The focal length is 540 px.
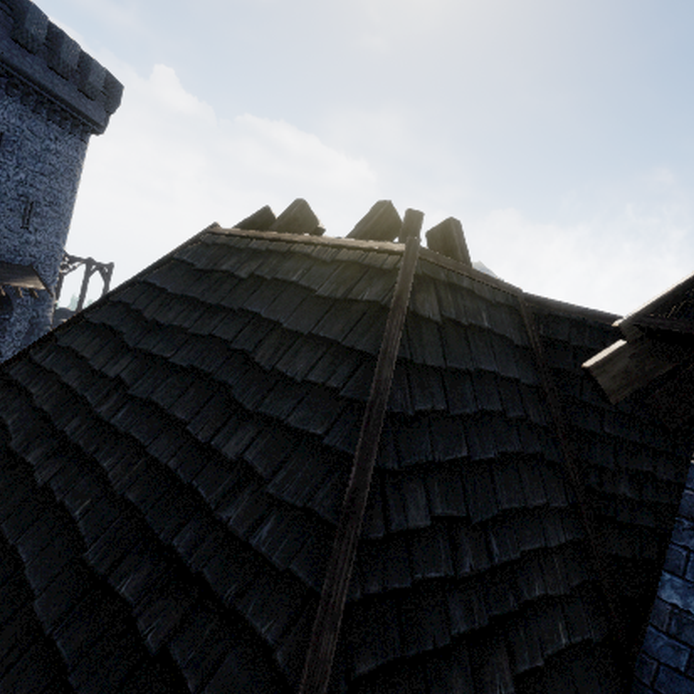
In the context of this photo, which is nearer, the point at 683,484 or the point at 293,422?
the point at 293,422

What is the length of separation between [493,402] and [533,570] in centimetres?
107

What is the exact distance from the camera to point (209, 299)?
15.2 feet

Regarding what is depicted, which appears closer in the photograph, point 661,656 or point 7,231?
point 661,656

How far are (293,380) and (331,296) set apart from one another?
0.72 m

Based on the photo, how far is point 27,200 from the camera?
2873 centimetres

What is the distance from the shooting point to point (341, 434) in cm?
277

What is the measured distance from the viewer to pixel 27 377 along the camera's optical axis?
5.52m

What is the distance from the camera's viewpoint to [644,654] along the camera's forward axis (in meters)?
3.32

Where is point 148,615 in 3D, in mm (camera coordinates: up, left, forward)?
(-1263, 918, 2620)

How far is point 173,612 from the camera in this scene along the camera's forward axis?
256cm

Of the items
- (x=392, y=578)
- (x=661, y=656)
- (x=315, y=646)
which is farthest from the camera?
(x=661, y=656)

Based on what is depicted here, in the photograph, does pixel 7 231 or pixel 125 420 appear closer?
pixel 125 420

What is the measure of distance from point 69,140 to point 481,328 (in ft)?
109

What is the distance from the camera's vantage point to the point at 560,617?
10.5 ft

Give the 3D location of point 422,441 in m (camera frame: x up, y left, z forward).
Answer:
(-0.52, -0.43, 2.94)

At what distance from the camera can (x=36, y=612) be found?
9.98ft

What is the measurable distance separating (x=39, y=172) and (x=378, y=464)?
32347 mm

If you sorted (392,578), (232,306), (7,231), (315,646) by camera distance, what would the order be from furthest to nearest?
(7,231) → (232,306) → (392,578) → (315,646)

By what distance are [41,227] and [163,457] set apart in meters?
31.7

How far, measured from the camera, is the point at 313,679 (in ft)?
6.49

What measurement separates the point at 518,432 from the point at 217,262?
123 inches

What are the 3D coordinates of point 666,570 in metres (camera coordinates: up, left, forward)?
(-1.43, -2.04, 3.29)
